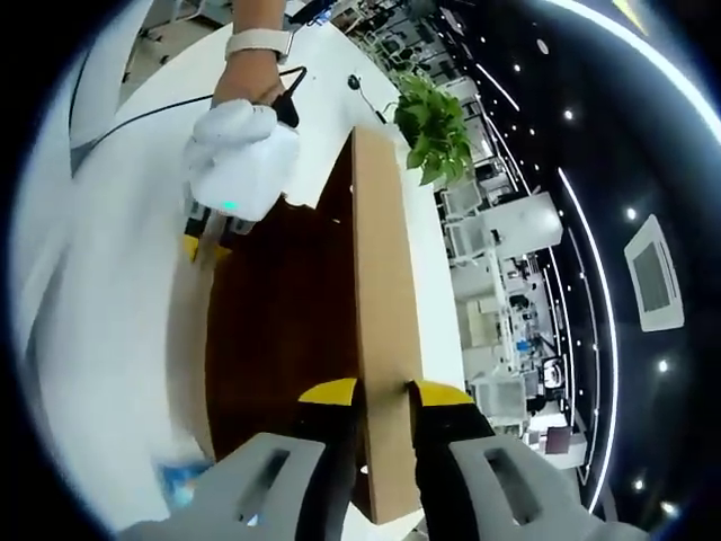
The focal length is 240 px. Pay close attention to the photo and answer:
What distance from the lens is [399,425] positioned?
102 mm

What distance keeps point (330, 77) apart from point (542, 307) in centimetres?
588.8

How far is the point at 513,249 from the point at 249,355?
566.9 centimetres

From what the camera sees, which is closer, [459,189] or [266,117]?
[266,117]

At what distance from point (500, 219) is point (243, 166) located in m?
5.76

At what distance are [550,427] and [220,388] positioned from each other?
138.70 inches

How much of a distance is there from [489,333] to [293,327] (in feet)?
15.08

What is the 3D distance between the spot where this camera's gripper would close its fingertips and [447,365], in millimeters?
727

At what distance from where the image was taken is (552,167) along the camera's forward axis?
11.824 ft

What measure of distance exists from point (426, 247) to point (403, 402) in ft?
2.56

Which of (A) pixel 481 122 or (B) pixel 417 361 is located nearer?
(B) pixel 417 361

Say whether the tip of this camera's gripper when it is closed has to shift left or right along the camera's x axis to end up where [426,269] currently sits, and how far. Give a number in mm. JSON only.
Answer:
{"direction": "right", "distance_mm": 157}

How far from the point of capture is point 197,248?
8.60 inches

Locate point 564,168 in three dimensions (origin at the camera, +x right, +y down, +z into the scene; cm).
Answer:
(359.4, -201.0, 313.0)

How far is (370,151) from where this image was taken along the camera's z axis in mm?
170

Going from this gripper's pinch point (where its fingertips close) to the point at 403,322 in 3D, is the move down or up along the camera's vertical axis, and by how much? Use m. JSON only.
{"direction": "up", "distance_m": 0.029}

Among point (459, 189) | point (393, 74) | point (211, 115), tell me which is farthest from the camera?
point (393, 74)

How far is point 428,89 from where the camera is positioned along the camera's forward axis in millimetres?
529

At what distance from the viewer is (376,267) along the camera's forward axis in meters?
0.13

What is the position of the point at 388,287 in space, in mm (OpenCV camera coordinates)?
(6, 8, 130)

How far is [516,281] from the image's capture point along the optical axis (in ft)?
16.02

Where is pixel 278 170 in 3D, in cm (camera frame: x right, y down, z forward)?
(-6.6, -6.9, 14.0)

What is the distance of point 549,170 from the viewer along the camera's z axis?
3837 mm

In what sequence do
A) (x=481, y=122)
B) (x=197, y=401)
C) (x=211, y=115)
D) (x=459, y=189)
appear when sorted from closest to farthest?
(x=211, y=115) → (x=197, y=401) → (x=459, y=189) → (x=481, y=122)

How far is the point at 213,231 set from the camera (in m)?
0.25

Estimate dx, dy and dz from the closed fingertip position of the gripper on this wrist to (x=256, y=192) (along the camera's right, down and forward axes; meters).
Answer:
(-0.088, -0.107, 0.003)

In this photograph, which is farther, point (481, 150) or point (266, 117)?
point (481, 150)
